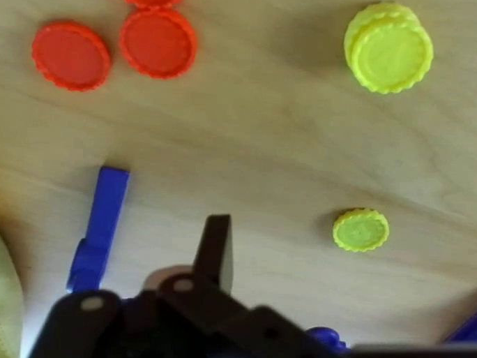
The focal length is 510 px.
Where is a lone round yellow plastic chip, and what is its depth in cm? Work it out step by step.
Position in the image: (360, 229)
Opposite edges: (331, 229), (389, 229)
Apparent size = 389 - 331 = 58 px
True size ≈ 3.4 cm
Distance = focal length × true size / apparent size = 510 × 3.4 / 58 = 29.9 cm
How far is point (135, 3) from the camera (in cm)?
20.3
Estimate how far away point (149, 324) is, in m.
0.11
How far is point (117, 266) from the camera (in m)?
0.33
